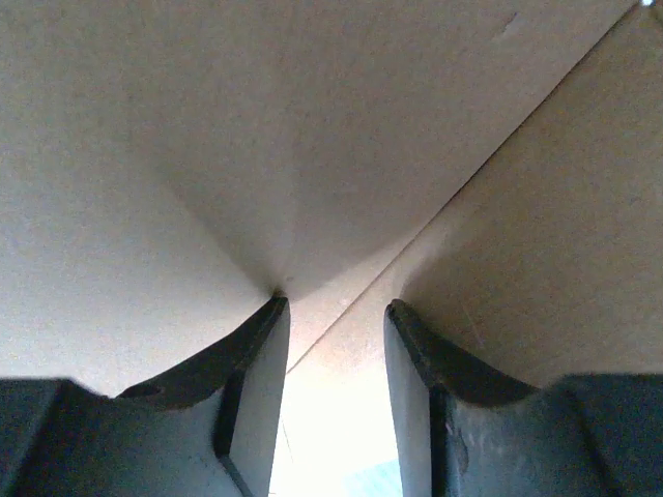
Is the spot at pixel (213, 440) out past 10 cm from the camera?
no
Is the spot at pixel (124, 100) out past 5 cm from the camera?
yes
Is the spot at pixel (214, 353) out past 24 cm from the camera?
no
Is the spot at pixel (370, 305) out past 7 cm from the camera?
yes
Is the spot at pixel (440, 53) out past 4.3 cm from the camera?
yes
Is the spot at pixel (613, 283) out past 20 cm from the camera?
no
